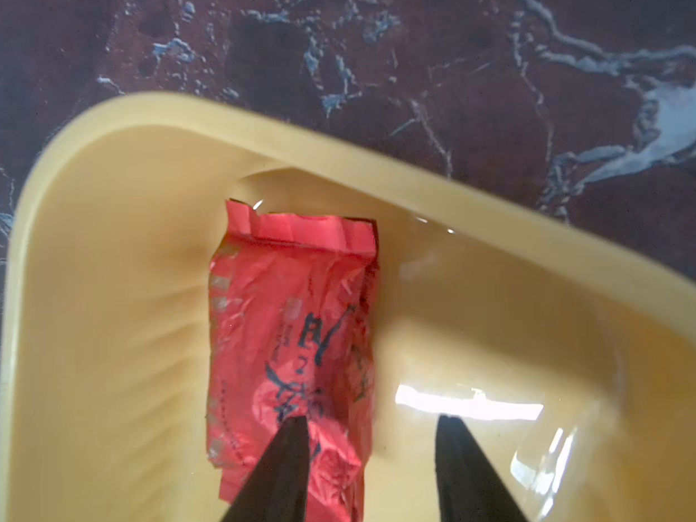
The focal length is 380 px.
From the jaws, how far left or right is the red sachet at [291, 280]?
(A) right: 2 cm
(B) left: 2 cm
(B) left: 2 cm
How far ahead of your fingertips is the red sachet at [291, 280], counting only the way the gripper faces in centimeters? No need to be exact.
3 cm
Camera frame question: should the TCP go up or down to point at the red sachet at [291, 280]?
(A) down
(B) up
(B) up
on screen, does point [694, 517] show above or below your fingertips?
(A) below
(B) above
(A) below
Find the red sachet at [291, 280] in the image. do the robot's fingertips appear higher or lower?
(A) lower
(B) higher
(A) lower
